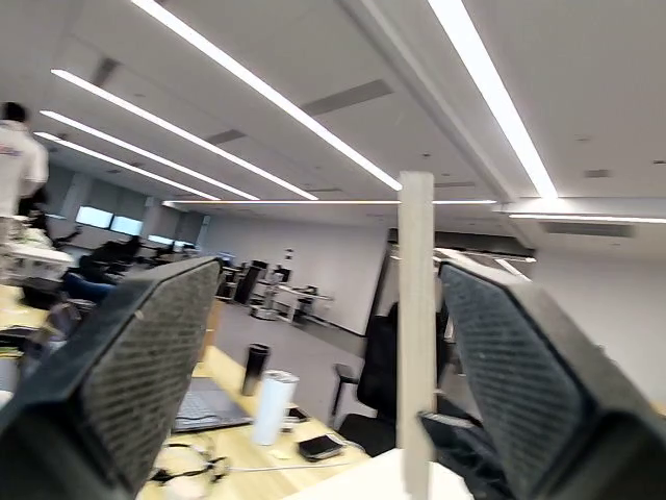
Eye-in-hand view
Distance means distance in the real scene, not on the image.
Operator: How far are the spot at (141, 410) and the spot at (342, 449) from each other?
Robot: They're about 1.004 m apart.
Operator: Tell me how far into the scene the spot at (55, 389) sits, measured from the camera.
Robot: Close to 0.046 m.
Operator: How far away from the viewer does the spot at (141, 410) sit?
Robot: 0.061 m or so.
